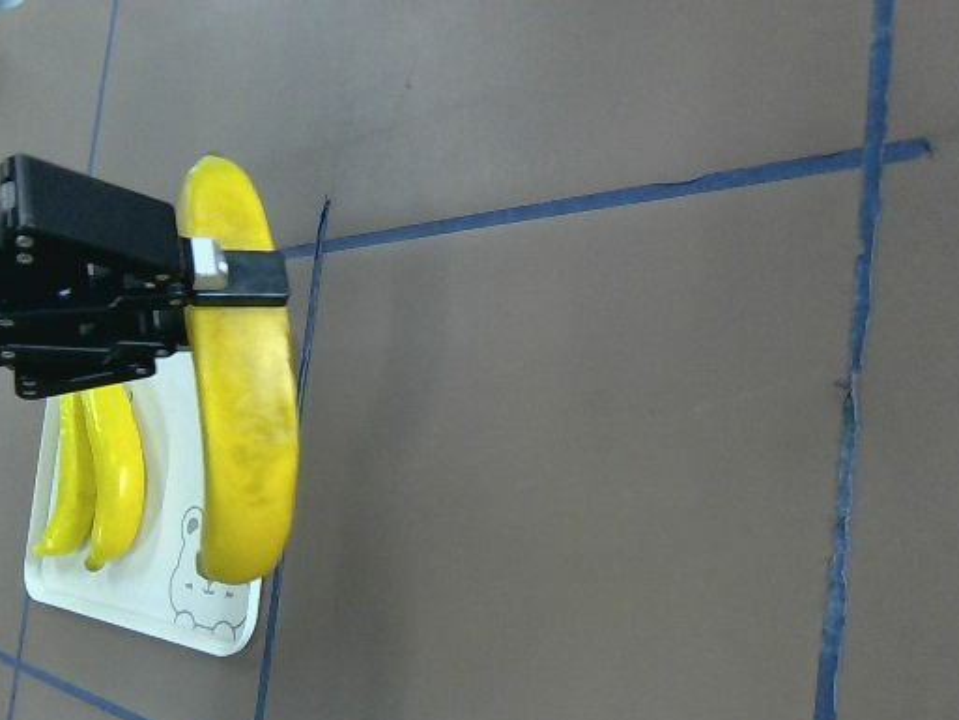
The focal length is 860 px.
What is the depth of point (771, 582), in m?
0.41
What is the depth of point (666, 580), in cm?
45.0
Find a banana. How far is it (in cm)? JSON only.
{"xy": [66, 532], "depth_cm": 81.5}
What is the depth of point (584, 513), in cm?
48.6
